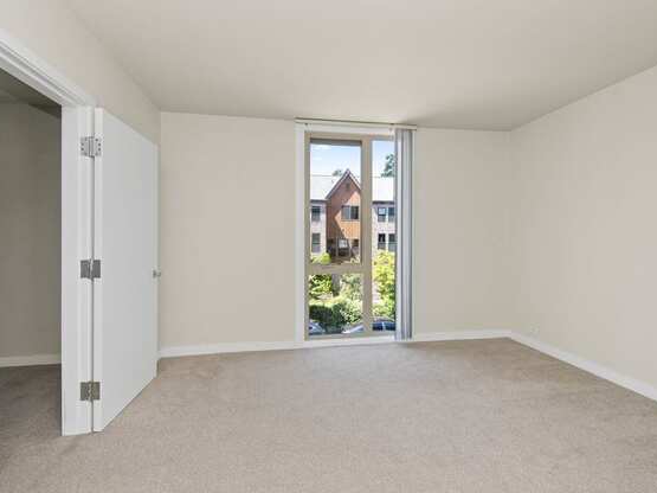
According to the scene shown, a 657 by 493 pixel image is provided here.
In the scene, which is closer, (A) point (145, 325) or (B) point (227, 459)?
(B) point (227, 459)

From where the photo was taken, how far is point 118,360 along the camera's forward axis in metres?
2.73

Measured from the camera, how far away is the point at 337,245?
4.56 meters

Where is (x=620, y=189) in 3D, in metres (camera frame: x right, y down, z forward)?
(2.39, -0.47, 3.22)

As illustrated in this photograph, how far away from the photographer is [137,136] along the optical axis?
9.91 ft

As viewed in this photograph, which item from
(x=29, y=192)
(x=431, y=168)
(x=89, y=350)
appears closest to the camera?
(x=89, y=350)

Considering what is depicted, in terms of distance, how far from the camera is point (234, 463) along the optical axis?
215cm

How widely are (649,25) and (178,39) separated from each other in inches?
115

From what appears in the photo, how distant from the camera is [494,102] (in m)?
3.73

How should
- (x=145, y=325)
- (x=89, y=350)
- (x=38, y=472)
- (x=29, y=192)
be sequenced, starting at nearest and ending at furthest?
1. (x=38, y=472)
2. (x=89, y=350)
3. (x=145, y=325)
4. (x=29, y=192)

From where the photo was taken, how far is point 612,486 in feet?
6.24

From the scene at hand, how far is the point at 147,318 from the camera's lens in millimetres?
3241

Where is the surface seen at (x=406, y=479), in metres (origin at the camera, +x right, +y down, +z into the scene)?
(0.39, 1.16, 1.99)

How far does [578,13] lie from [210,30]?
2.18m

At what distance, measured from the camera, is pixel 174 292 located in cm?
413

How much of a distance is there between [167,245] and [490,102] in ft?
11.3

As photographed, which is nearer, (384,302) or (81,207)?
(81,207)

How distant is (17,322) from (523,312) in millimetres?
5190

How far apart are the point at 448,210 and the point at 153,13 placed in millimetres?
3456

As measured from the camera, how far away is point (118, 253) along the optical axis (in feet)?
8.87

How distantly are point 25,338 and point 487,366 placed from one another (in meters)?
4.35

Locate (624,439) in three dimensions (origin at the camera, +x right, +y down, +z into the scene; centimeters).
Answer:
(176, 115, 235)

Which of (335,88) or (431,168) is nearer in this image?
(335,88)
